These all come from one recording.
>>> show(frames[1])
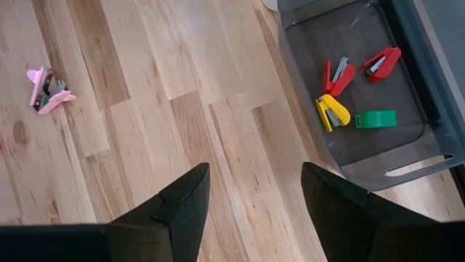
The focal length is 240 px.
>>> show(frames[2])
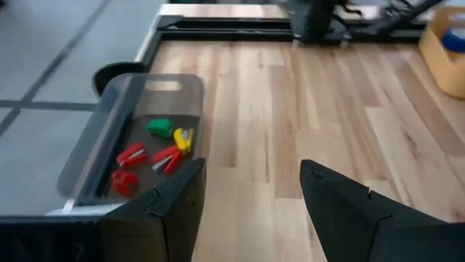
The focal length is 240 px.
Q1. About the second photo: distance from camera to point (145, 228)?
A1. 50 mm.

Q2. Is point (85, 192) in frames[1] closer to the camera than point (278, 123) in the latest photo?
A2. Yes.

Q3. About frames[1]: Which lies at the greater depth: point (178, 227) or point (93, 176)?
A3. Point (93, 176).

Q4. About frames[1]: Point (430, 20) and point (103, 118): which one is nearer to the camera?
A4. Point (430, 20).

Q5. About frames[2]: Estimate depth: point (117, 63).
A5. 420 mm.

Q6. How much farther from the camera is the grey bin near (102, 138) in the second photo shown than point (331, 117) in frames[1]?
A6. 76 mm.

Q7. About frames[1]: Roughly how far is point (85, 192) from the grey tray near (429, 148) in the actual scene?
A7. 405 mm.

